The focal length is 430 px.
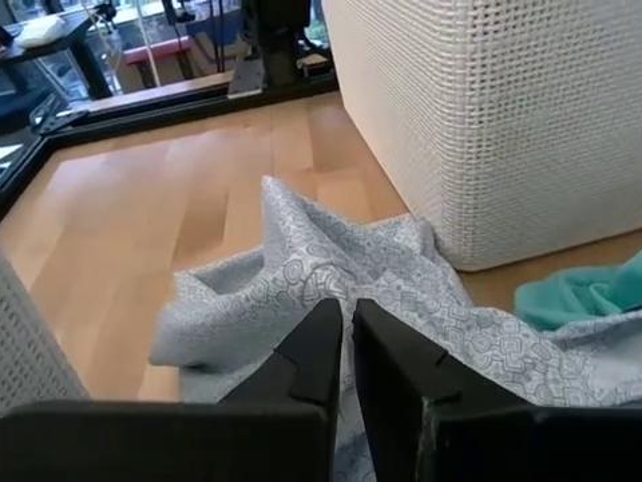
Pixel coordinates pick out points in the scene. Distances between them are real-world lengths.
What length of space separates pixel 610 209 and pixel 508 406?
0.969 feet

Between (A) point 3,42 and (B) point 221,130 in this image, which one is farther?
(A) point 3,42

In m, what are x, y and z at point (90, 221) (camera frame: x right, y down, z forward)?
(-0.255, -0.022, 0.463)

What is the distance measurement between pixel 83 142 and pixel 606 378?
0.686 m

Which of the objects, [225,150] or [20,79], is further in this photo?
[20,79]

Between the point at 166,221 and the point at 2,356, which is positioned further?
the point at 166,221

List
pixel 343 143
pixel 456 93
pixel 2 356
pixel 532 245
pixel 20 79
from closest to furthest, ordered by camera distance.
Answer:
pixel 2 356 → pixel 456 93 → pixel 532 245 → pixel 343 143 → pixel 20 79

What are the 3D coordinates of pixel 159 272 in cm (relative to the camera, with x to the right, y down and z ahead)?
(-14.5, 2.8, 38.1)

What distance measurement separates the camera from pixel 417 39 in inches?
9.15

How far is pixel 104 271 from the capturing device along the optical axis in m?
0.394

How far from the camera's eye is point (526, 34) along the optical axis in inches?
8.01

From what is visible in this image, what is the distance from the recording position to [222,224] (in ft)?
1.386

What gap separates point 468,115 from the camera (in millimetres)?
230

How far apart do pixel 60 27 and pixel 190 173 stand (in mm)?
1921

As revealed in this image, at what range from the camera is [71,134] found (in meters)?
0.625

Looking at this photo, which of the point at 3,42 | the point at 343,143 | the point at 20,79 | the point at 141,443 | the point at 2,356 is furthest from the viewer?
the point at 20,79

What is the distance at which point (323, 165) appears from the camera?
475mm

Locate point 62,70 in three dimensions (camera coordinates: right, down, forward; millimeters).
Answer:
(-1657, -1092, 2665)

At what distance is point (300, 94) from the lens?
0.619 meters

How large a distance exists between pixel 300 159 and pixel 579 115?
30.2 cm

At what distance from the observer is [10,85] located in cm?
259.1

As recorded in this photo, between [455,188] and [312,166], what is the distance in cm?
23.6
